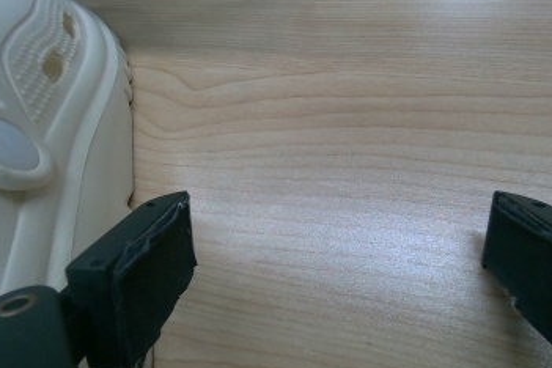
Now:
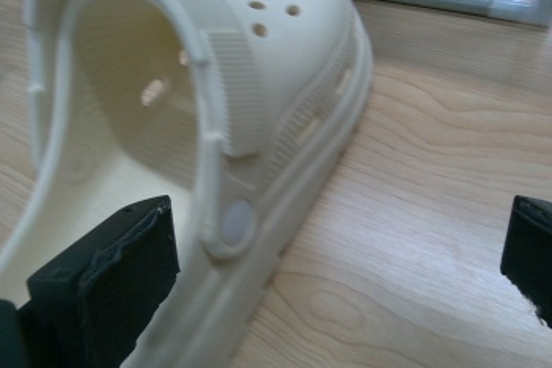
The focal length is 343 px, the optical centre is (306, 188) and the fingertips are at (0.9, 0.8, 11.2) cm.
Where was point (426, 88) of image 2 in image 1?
[176, 71]
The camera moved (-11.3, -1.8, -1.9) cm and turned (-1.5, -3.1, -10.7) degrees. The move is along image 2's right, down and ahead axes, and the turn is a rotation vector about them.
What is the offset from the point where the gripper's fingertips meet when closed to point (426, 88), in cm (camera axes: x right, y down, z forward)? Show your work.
In image 1: (176, 71)
Lens distortion: small
Without the rotation = (176, 71) rotated by (1.5, 3.1, 10.7) degrees = (220, 43)
Shift in x = 220 - 426 = -206 px
Pixels from centre = 220 - 306 = -86 px
Depth = (focal length * move right - pixels from centre * move ahead) / shift = (343 * (-11.3) - (-86) * (-1.9)) / (-206) = (-3875.9 - 163.4) / (-206) = -4039.3 / (-206) = 19.6 cm
Right of the camera = (x - centre x) * depth / focal length = (426 - 306) * 19.6 / 343 = 6.9 cm
Down from the camera = (y - centre y) * depth / focal length = (88 - 188) * 19.6 / 343 = -5.7 cm
Offset = (right, down, depth) - fingertips = (6.9, -5.7, 19.6) - (0.9, 0.8, 11.2) = (6.0, -6.5, 8.4) cm
Between the fingers? no
